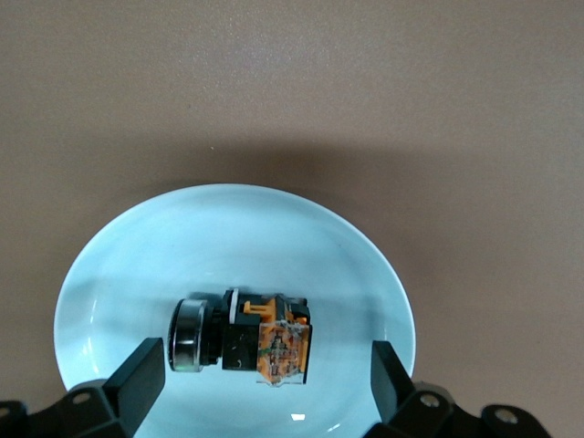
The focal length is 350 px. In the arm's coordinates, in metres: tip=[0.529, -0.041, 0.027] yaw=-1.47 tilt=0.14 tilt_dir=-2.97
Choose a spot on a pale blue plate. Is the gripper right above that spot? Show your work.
Pale blue plate: at (210, 239)
Where the gripper would land: (271, 345)
Gap right in the image: about -0.031 m
Gap up in the image: about 0.044 m
Image right, in the arm's axes = (cos(yaw), sin(yaw)) = (cos(-1.47), sin(-1.47)) = (0.101, -0.995)
Image up, in the arm's axes = (-sin(yaw), cos(yaw)) = (0.995, 0.101)
Move = gap right * image right + gap up * image up = -0.031 * (0.101, -0.995) + 0.044 * (0.995, 0.101) = (0.041, 0.035) m
Target = tip + move = (0.529, -0.041) + (0.041, 0.035) = (0.570, -0.006) m
Length of the move = sqrt(0.041^2 + 0.035^2) = 0.054 m
Lined up (within 0.02 m)? 0.054 >= 0.02, so no
